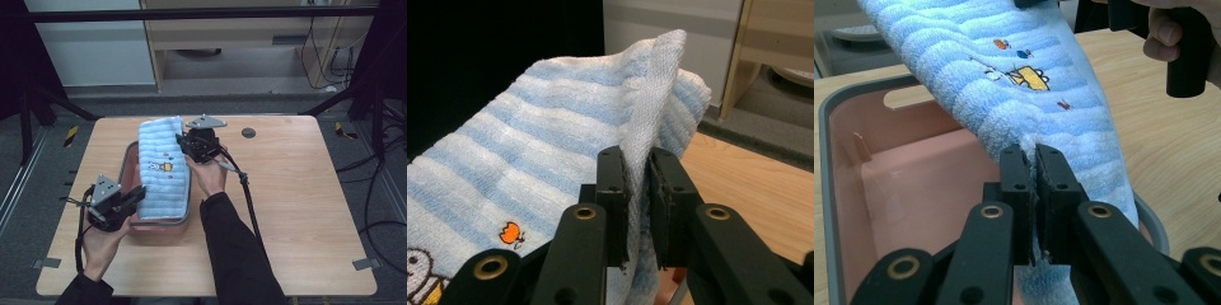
Question: Who's closer to the camera, point column 1137, row 144 or point column 977, row 198?
Answer: Looks like point column 977, row 198.

Question: For point column 853, row 31 and the towel at column 1029, row 77, whose distance to the camera is larger?
Answer: Point column 853, row 31, I'd say.

Question: Figure out the depth difference between point column 927, row 180 and the closer point column 889, row 229
Answer: 4.4 cm farther.

Question: Is point column 936, row 204 nearer the camera than point column 902, row 278, or is it the reverse?
Answer: The closer one is point column 902, row 278.

Question: What is the direct line distance between point column 853, row 31 and point column 977, row 198?
Answer: ~177.3 cm

